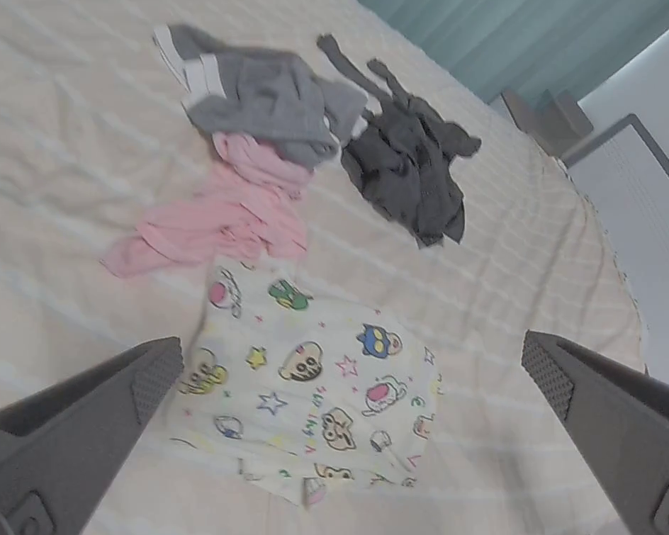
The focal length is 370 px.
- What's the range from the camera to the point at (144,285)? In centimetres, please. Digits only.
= 36
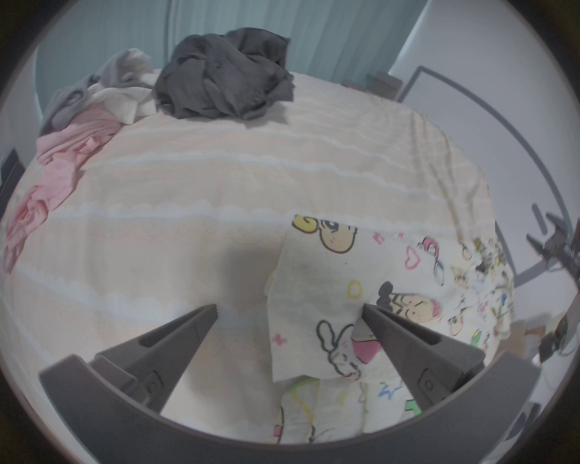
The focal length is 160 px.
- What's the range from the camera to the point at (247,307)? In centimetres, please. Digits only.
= 9
